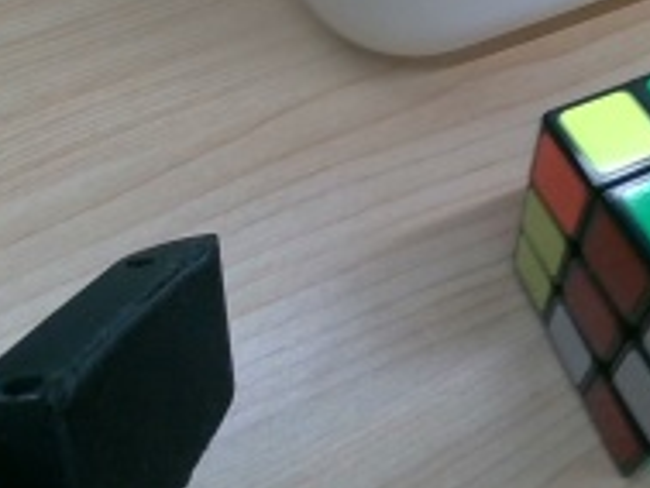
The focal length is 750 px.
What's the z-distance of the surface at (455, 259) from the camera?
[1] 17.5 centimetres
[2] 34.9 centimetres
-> [1] 17.5 centimetres
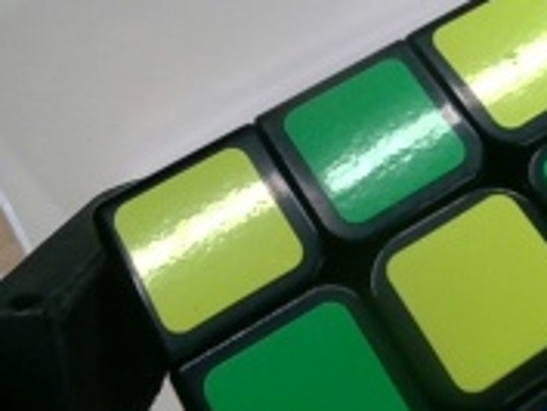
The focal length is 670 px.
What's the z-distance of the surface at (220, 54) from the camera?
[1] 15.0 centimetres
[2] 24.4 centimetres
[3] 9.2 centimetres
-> [2] 24.4 centimetres
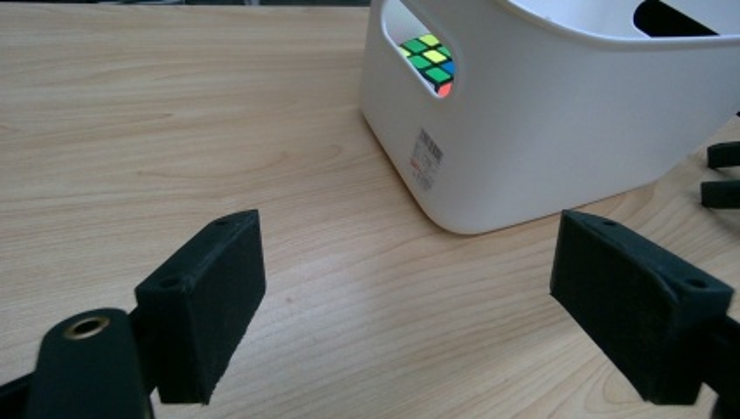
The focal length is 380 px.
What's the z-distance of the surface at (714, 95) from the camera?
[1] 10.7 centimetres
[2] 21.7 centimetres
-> [2] 21.7 centimetres
